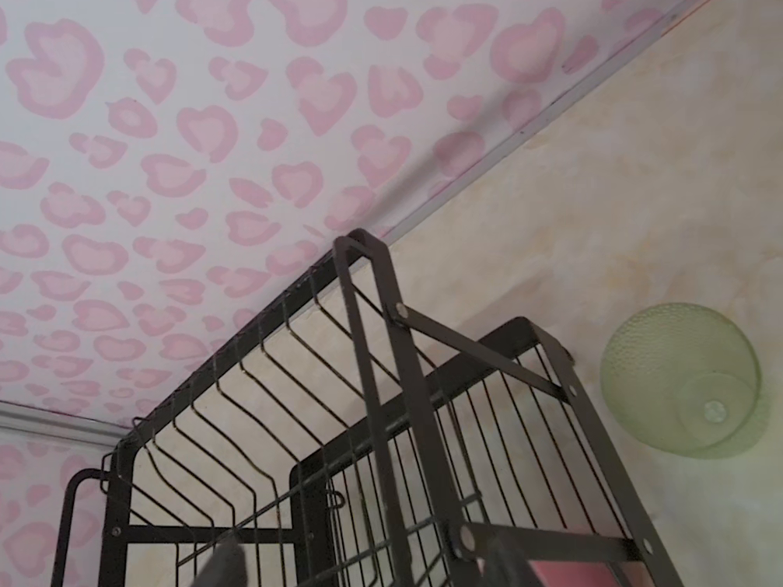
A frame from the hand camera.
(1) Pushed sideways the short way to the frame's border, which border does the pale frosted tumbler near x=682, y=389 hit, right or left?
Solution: right
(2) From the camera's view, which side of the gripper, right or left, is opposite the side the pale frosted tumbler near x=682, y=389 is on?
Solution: left
